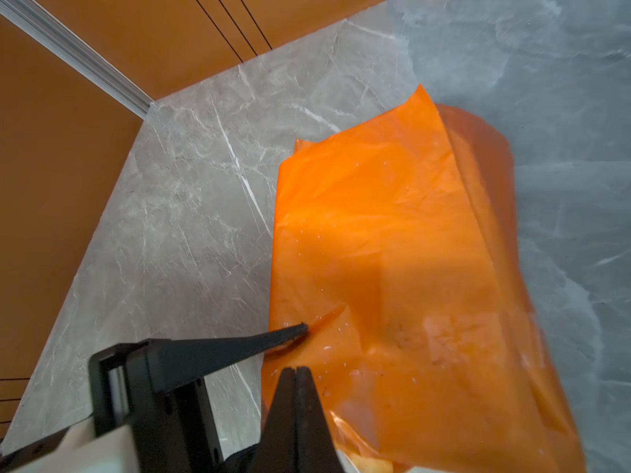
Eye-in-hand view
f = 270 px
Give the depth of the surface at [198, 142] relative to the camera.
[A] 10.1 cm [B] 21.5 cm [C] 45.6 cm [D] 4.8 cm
C
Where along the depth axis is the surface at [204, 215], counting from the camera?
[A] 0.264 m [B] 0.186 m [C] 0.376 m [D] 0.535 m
C
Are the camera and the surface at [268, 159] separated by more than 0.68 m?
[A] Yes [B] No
B
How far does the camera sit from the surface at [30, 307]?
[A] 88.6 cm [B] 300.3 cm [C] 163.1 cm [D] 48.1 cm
D
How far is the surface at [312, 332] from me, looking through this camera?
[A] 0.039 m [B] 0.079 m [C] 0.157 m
C
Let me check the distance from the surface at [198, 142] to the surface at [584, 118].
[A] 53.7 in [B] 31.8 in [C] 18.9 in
C
